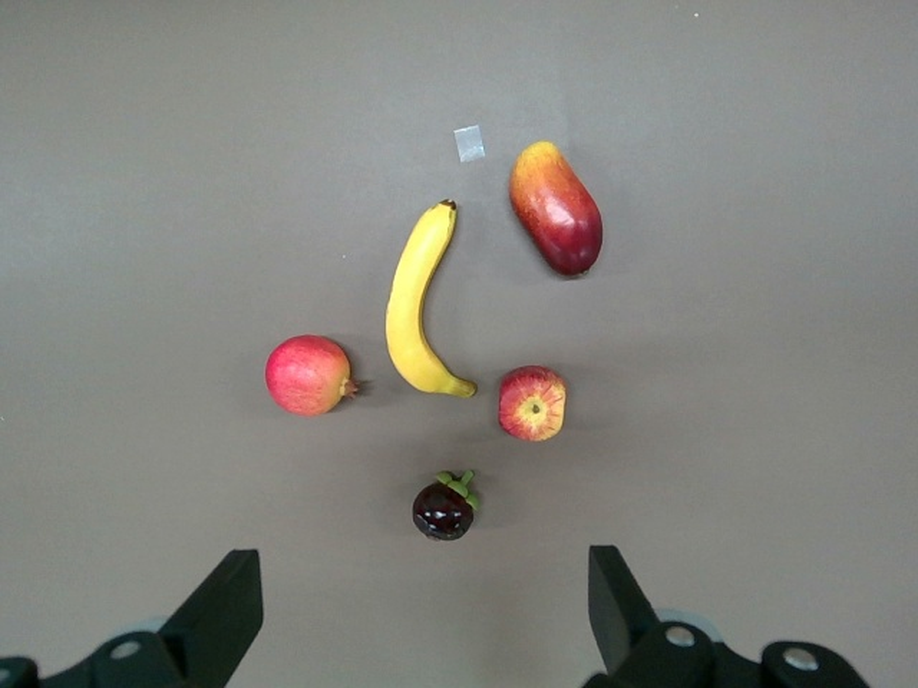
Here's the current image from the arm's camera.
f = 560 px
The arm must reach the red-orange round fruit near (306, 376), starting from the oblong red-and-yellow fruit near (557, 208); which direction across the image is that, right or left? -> Left
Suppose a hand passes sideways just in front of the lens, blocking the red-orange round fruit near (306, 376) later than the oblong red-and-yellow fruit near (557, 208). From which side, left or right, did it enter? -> Right
